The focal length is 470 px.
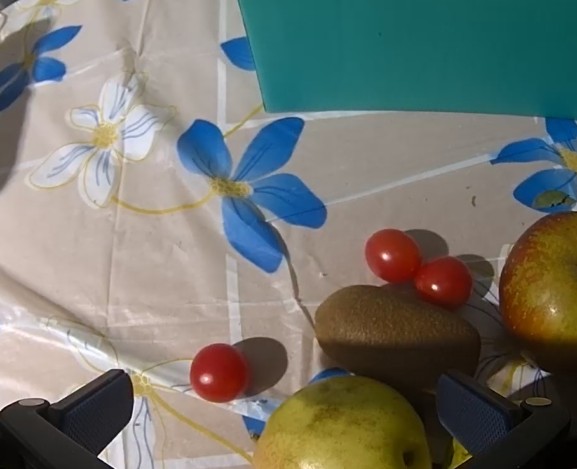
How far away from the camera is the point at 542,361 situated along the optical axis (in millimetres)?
173

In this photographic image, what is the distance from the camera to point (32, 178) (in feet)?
0.96

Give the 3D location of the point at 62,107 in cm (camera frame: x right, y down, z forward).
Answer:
(-17.0, -9.8, 32.2)

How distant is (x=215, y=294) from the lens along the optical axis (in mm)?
239

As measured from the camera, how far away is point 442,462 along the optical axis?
0.18 meters

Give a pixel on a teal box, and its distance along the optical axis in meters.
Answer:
[473,49], 0.226 meters

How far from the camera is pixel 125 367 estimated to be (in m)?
0.22

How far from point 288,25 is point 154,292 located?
0.510 ft

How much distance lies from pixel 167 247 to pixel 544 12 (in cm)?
23.5

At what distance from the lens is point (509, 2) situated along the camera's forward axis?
194 mm

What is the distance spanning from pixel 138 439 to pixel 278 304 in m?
0.10

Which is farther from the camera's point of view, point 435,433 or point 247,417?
point 247,417

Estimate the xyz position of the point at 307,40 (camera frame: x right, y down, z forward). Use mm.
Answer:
(10, -102, 237)

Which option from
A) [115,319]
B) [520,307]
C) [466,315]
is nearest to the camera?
[520,307]

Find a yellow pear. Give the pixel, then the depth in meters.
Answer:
[342, 440], 0.150 meters

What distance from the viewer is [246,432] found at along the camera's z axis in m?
0.21

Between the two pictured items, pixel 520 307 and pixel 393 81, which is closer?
pixel 520 307

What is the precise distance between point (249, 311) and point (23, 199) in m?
0.18

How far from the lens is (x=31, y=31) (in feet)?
1.25
